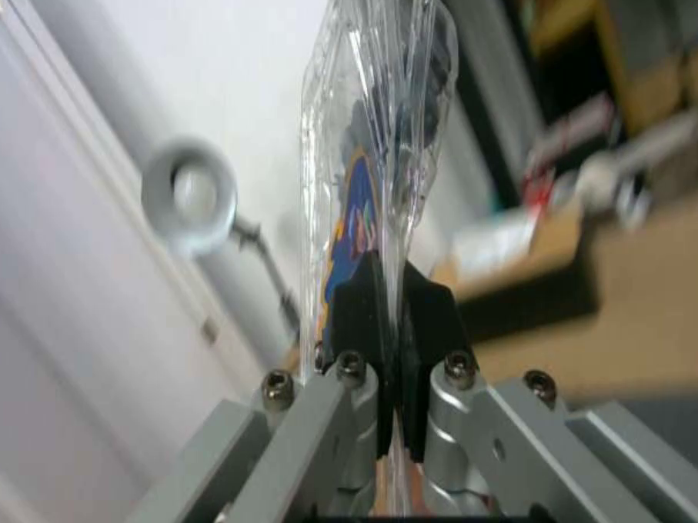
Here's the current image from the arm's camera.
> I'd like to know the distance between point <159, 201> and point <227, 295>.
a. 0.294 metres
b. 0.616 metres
b. 0.616 metres
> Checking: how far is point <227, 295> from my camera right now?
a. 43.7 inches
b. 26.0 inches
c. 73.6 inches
a. 43.7 inches
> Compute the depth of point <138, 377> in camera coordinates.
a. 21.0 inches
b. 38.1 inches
b. 38.1 inches
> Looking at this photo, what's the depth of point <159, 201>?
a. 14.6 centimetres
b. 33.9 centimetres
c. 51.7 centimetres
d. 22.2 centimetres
c. 51.7 centimetres
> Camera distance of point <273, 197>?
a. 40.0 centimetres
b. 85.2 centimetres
b. 85.2 centimetres
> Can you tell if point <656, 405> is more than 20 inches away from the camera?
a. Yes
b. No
b. No
